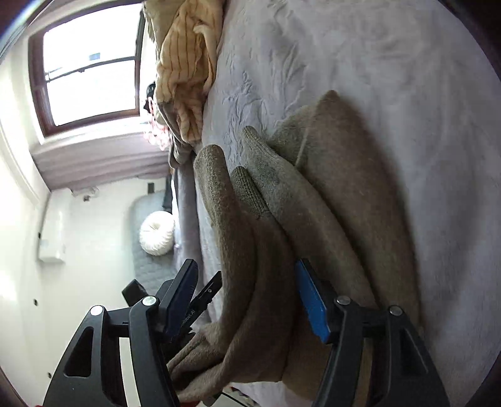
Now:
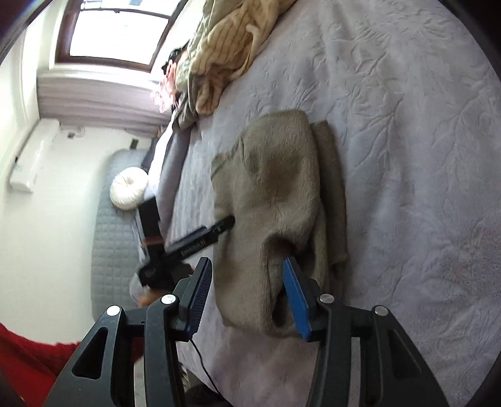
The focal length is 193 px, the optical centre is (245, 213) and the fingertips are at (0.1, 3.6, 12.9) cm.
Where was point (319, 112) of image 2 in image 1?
[316, 82]
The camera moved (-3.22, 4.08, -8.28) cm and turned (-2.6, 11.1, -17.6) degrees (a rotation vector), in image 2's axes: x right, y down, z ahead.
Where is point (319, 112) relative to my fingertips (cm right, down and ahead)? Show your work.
Same point in image 1: (316, 82)
Lens distortion: too large to triangulate
Estimated depth: about 19.5 cm
Right of the camera: about 8.7 cm
Down from the camera: about -12.0 cm
Offset = (right, down, depth) - fingertips = (8.7, -12.0, 19.5) - (0.1, 3.6, 12.9) = (8.6, -15.6, 6.6) cm
Would closing now pinch that exact spot? no
